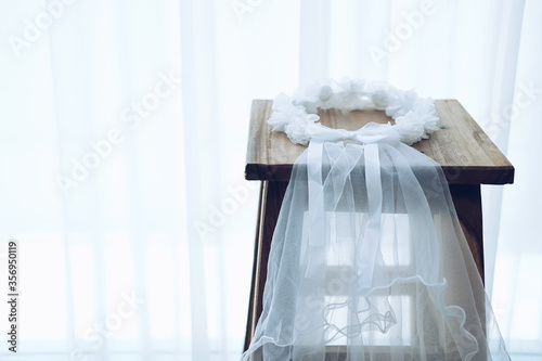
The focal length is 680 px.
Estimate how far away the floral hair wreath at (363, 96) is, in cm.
113.5
